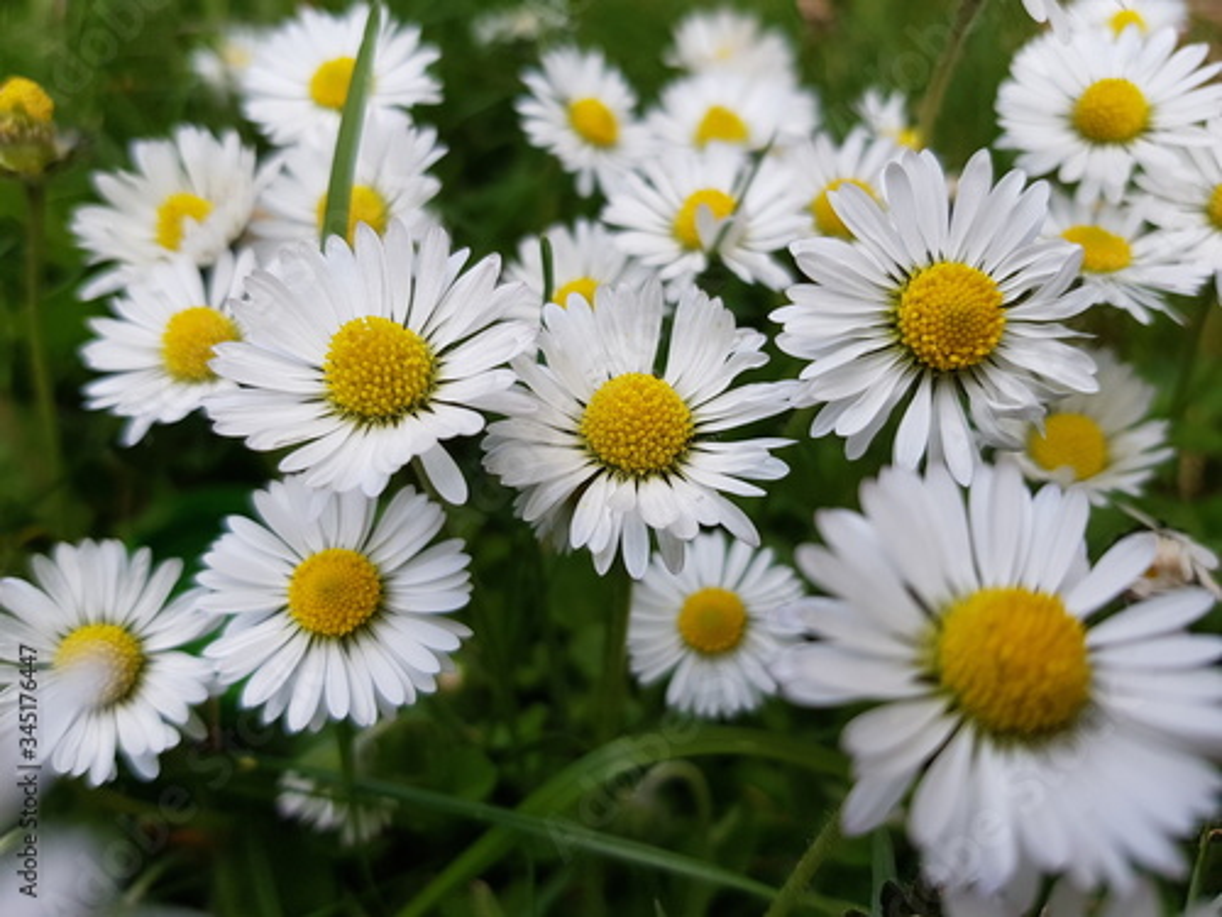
I'm curious how wide the daisy flower @ 934,314 is. [inches] Leave out the unit.
0.9

Tell me which of the green stem @ 40,350 and the daisy flower @ 934,314 sits nearer to the lens.
daisy flower

